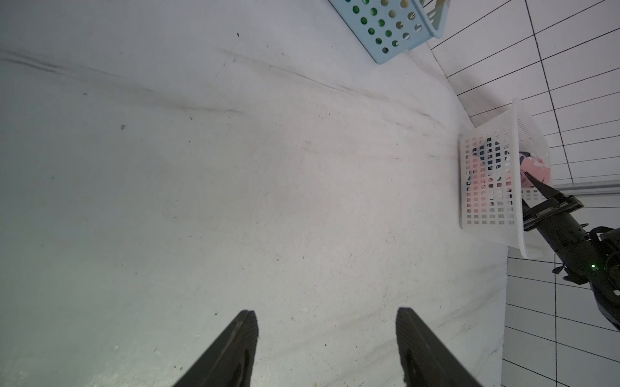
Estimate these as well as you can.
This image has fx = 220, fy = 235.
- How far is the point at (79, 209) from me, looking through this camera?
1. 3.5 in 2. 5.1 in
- 2.
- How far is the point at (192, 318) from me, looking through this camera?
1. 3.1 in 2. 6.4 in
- 2.
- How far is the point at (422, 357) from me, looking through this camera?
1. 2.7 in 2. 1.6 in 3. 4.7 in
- 1.
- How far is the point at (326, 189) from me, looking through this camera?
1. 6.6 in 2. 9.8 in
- 2.
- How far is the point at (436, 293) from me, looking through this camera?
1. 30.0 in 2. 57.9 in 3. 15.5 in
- 3.
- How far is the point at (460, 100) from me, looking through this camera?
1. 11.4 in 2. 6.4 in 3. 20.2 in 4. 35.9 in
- 3.
